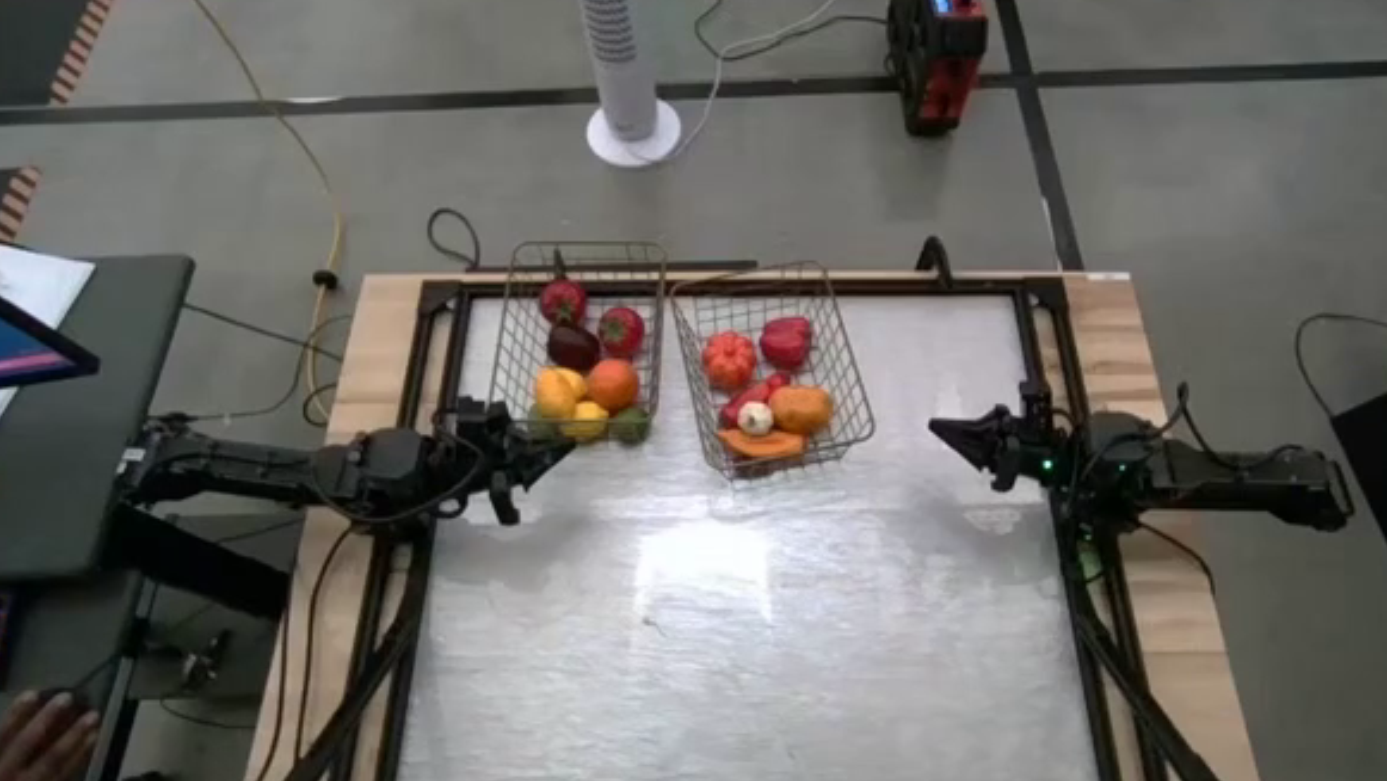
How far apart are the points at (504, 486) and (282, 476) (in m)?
0.260
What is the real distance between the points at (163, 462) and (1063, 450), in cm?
98.9
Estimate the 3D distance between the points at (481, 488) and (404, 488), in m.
0.087
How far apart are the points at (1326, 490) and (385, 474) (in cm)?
101.8
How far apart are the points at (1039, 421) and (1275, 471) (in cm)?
27.4
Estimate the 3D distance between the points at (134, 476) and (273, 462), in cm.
16.1
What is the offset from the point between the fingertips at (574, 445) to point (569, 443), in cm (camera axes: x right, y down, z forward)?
-0.4, -0.3, -0.7
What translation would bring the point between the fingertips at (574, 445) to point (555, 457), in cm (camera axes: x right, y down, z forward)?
-2.0, 1.3, -1.2
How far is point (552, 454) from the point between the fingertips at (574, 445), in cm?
2.9
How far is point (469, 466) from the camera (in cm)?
85.3
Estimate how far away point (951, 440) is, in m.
0.892
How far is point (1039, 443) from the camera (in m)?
0.854
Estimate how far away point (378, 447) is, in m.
0.791
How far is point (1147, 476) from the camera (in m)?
0.821
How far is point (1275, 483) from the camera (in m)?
0.845
